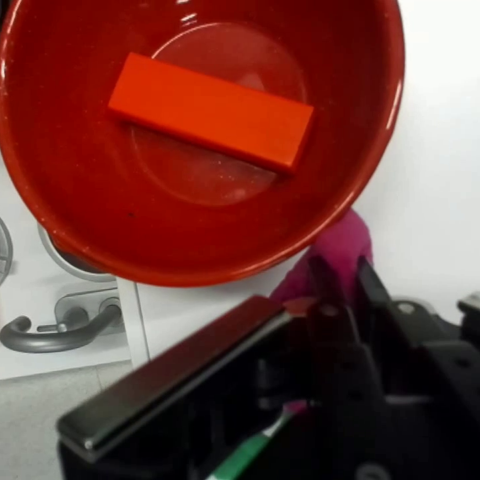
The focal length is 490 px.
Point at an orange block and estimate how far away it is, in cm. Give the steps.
Position in the image: (211, 114)
Edge pixels: (117, 81), (303, 141)
Size in the image = √((303 − 117)² + (141 − 81)²) = 195 px
Physical size ≈ 8.7 cm
Depth = focal length × physical size ÷ size in the image = 490 × 8.7 ÷ 195 = 21.9 cm
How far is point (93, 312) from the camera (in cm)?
62.5
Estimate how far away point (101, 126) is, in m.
0.229
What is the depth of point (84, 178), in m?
0.217
